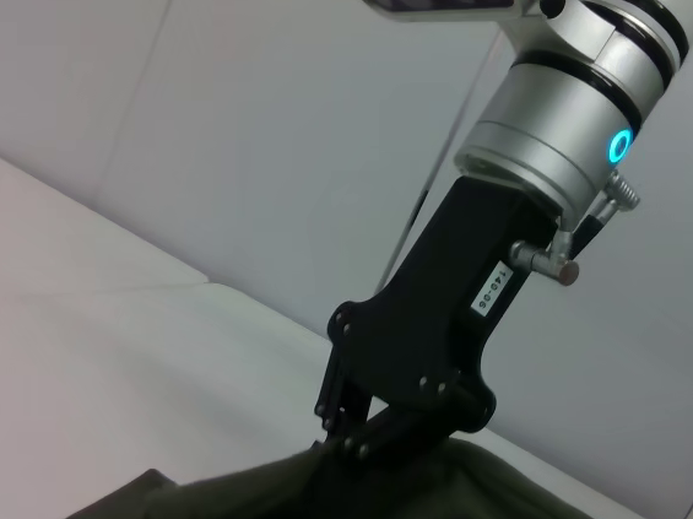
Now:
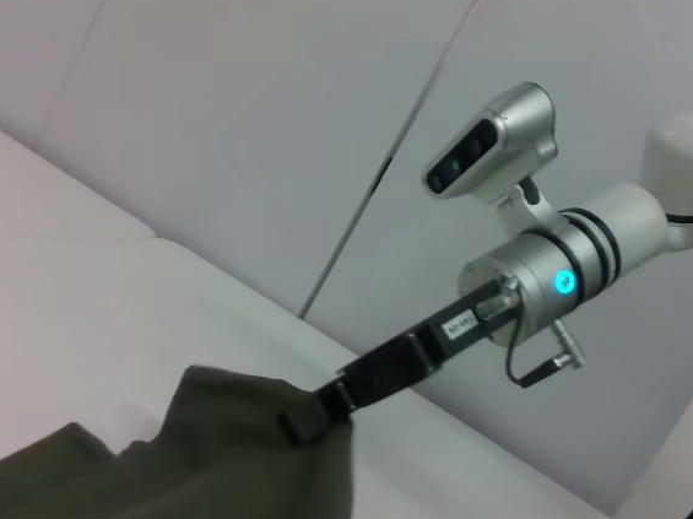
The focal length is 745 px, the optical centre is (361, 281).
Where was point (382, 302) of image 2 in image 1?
hidden
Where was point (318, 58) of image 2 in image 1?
[351, 102]
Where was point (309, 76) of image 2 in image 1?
[344, 120]
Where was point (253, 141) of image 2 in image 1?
[294, 185]
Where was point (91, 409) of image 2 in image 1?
[162, 451]
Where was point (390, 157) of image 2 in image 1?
[426, 190]
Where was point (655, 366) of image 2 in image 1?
out of view
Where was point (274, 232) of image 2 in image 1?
[320, 270]
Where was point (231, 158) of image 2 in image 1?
[275, 203]
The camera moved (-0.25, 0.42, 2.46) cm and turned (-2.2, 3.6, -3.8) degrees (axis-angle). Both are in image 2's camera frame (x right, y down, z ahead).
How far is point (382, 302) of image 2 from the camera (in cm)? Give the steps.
In image 1: hidden, so can't triangulate
Depth by eye ≈ 78.8 cm
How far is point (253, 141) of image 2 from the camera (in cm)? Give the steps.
In image 1: (294, 185)
Lens distortion: small
With the camera's turn undone = (294, 185) rotated by (2.2, -3.6, 3.8) degrees = (254, 149)
Disparity in y = 149 - 141 = 8 px, too small to triangulate
Depth by eye ≈ 80.7 cm
